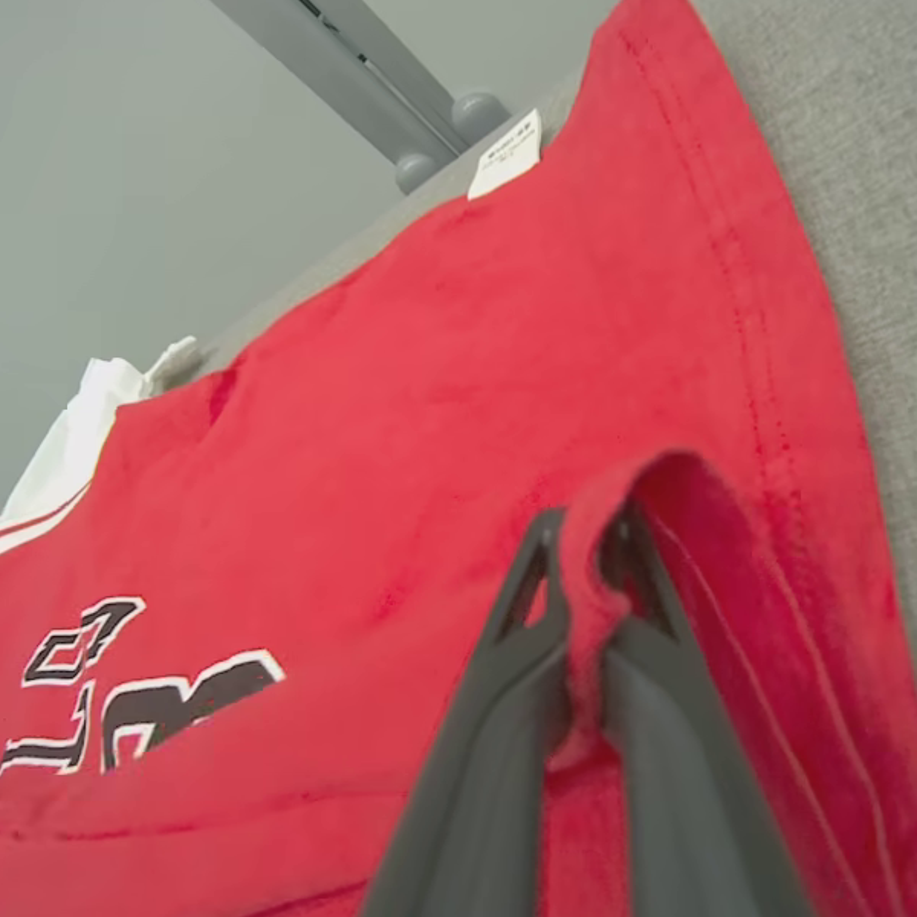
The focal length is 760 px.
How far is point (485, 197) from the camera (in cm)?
22.1
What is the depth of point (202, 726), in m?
0.163
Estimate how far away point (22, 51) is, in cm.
51.9
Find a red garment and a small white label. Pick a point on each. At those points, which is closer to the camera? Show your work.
Red garment: at (573, 353), depth ≈ 16.6 cm
Small white label: at (512, 155), depth ≈ 22.8 cm
Depths: 16.6 < 22.8
Answer: red garment
